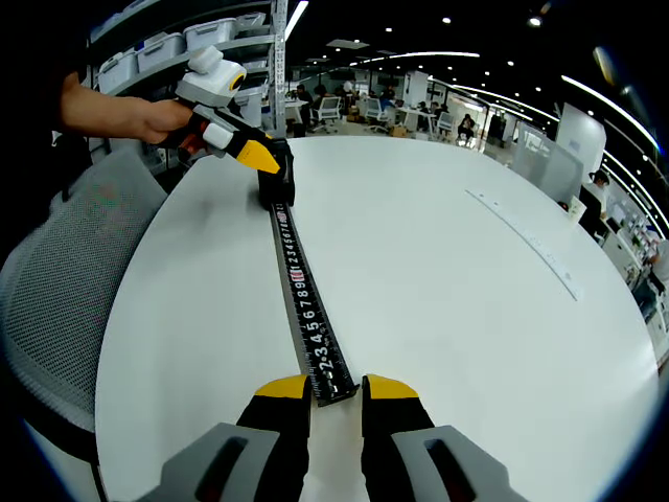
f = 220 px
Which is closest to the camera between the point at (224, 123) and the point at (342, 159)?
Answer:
The point at (224, 123).
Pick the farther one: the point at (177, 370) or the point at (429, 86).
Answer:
The point at (429, 86).
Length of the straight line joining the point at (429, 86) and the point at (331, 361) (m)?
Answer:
Approx. 6.287 m.
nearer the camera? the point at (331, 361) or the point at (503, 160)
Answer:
The point at (331, 361).
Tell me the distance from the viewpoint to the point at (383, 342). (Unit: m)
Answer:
Approx. 0.151 m.
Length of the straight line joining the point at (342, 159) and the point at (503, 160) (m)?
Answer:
Approx. 4.747 m.
